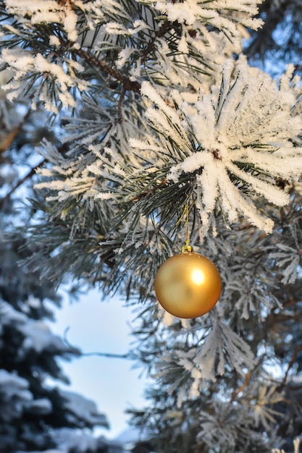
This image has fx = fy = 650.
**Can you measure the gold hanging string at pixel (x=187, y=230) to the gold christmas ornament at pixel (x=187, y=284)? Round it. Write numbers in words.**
five centimetres

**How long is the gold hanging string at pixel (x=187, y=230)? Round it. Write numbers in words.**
five centimetres

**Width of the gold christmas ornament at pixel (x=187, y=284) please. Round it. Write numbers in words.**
six centimetres

